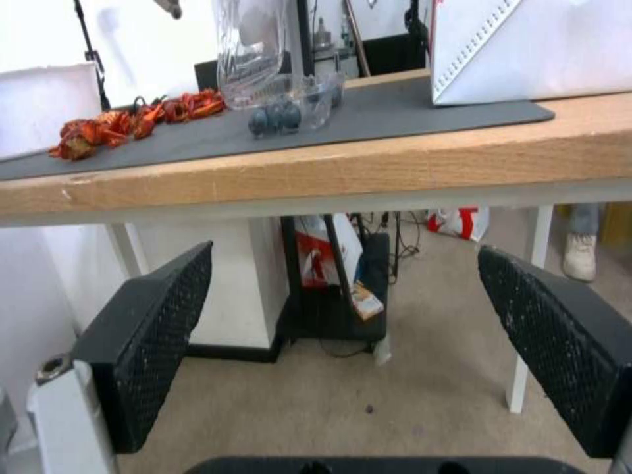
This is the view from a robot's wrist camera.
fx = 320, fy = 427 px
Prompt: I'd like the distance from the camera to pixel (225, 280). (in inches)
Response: 47.3

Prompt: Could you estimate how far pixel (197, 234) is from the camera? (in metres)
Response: 1.158

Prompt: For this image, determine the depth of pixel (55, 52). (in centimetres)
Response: 99.9

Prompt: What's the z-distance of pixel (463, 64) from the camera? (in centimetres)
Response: 27.4

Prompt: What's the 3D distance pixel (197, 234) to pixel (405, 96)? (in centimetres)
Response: 94.6

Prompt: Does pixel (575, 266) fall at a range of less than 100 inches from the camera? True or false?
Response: True

